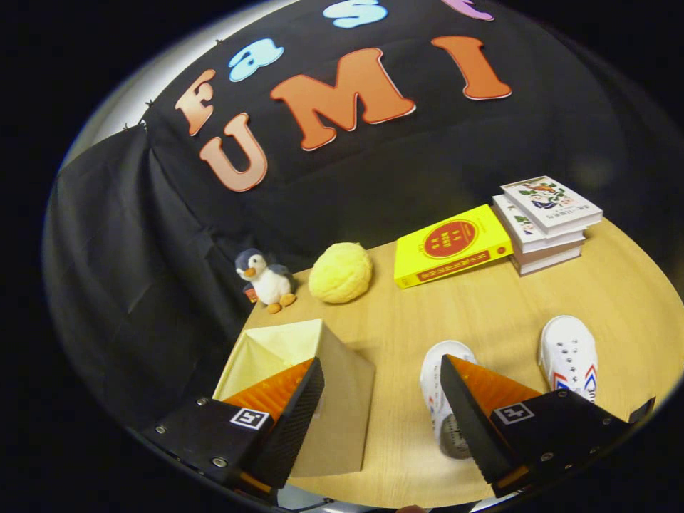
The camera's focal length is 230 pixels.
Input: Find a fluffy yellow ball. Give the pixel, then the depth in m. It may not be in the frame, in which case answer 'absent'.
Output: <340, 272>, 0.52 m
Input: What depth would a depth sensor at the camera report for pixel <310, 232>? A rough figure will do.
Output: 0.88 m.
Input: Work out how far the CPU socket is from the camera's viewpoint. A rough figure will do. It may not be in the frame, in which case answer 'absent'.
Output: absent
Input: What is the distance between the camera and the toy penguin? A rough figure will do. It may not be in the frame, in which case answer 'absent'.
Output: 0.69 m.
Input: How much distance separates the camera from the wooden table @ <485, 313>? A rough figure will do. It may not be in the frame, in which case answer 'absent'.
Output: 0.34 m.
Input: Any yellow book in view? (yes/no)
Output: Yes.
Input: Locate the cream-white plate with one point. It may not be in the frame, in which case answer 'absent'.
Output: absent
